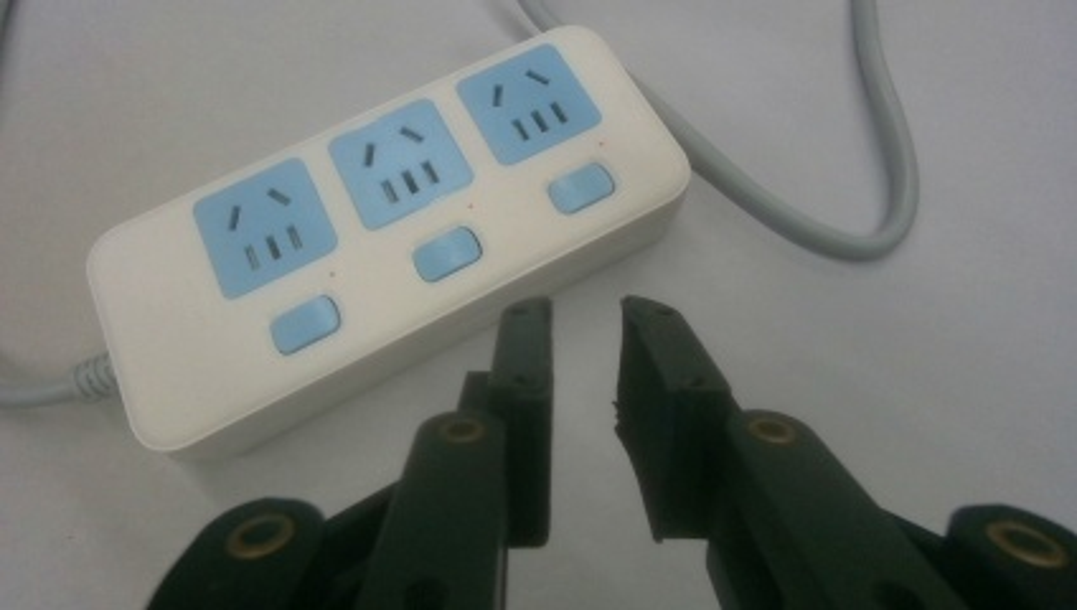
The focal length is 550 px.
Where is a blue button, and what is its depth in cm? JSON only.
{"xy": [308, 324], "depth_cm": 14.6}
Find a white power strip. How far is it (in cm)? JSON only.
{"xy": [316, 270], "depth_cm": 15.1}
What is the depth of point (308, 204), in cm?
15.7
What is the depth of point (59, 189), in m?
0.194
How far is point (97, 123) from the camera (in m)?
0.202
